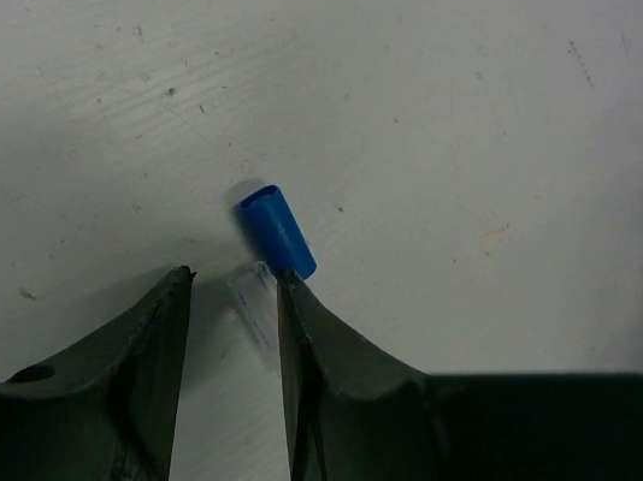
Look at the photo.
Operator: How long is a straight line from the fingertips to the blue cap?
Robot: 2.1 centimeters
